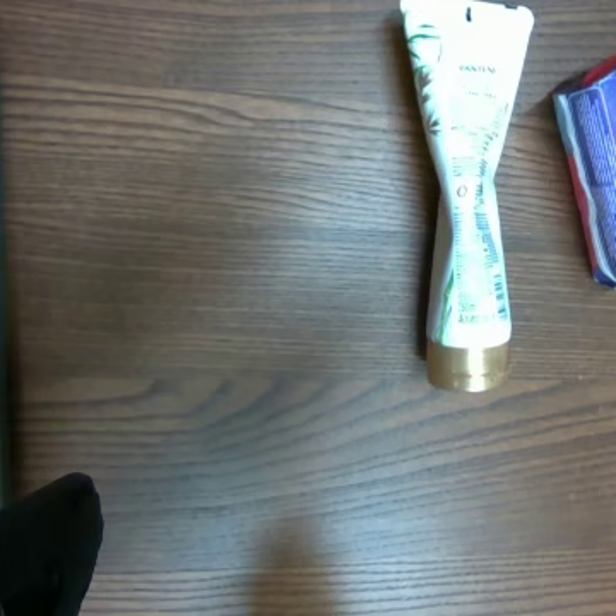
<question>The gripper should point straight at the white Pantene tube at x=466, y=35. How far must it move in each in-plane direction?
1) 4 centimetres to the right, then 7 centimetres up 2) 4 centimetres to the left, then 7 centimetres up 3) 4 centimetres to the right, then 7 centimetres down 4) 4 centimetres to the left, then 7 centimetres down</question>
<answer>1</answer>
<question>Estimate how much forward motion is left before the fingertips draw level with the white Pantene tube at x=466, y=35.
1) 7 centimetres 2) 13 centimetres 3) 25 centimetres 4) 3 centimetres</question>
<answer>3</answer>
